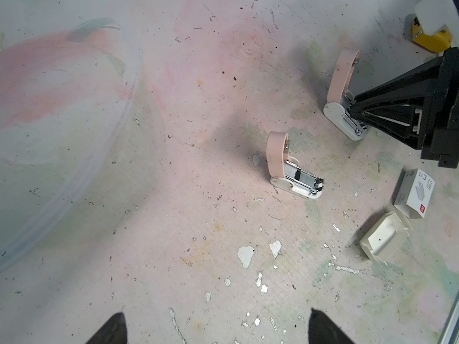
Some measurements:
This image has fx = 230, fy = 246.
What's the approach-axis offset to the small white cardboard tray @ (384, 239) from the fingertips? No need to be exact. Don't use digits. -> Sixteen centimetres
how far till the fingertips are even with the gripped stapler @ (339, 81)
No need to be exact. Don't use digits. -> Twenty-two centimetres
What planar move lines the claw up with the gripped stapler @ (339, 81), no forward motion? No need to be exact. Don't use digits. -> Fourteen centimetres to the right; seven centimetres up
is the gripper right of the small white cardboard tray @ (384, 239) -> Nope
